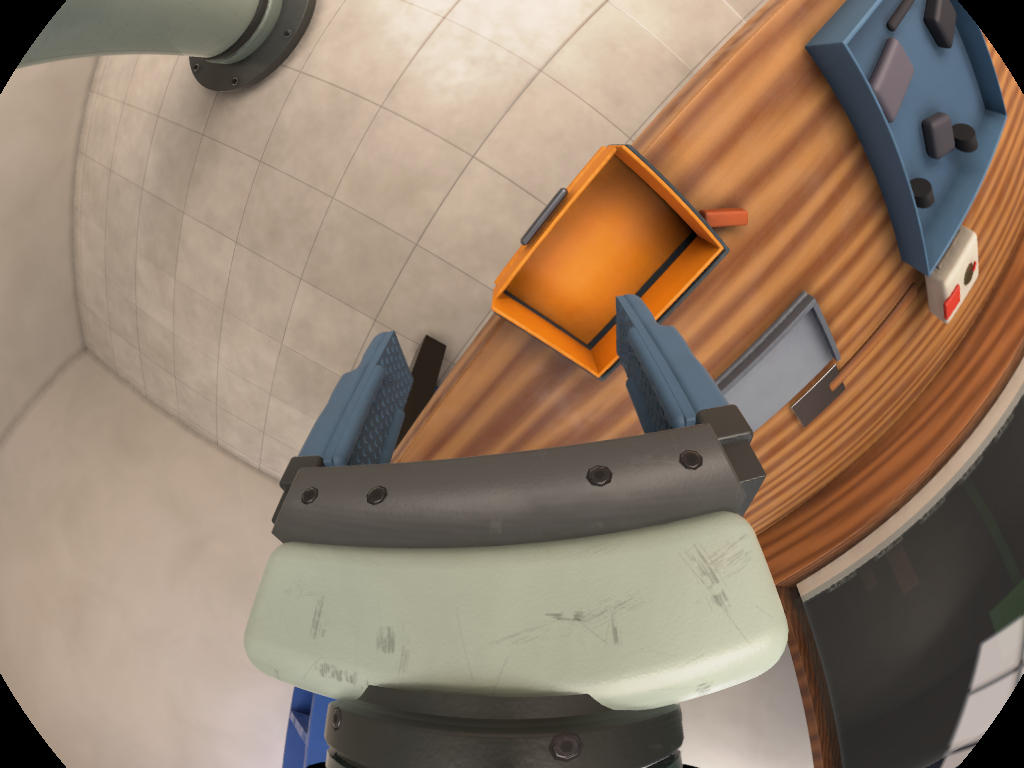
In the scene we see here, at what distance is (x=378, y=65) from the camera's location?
615mm

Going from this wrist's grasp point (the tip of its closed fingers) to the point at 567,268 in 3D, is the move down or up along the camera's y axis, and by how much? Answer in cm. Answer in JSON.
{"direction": "up", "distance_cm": 7.3}

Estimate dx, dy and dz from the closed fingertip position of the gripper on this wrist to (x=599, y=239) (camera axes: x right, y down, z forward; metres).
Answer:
(0.070, -0.093, 0.102)

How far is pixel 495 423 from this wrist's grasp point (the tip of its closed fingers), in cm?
24.0

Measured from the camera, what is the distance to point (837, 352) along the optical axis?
11.72 inches

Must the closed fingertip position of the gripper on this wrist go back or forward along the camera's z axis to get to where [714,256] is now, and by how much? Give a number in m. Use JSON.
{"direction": "forward", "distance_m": 0.057}

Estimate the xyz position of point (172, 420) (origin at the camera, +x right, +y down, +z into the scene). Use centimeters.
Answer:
(-195.6, 21.0, 136.9)

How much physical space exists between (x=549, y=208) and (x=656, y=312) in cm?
10.7

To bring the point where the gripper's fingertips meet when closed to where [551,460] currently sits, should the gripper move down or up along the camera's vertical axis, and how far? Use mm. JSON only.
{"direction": "down", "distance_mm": 34}

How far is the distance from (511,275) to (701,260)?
13.8 cm

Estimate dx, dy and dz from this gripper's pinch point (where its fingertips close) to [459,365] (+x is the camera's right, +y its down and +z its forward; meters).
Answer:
(-0.054, 0.000, 0.222)

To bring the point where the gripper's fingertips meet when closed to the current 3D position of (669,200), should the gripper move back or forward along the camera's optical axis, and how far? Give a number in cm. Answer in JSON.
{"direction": "forward", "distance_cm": 5.4}

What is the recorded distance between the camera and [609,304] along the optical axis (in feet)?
0.95

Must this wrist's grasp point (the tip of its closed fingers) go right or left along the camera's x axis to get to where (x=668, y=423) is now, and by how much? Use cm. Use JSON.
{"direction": "right", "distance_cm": 4.7}

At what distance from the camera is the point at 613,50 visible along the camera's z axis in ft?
1.97

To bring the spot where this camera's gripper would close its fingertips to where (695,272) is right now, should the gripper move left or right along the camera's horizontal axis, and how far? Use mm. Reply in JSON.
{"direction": "right", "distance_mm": 132}

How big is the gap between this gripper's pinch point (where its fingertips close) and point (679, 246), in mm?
202

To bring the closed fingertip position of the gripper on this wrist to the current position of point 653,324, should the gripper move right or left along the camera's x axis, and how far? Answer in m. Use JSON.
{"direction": "right", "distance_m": 0.051}

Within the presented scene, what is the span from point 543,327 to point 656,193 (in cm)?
14.0

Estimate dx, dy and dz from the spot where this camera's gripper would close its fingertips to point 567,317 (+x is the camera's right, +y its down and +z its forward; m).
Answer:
(0.049, -0.037, 0.144)
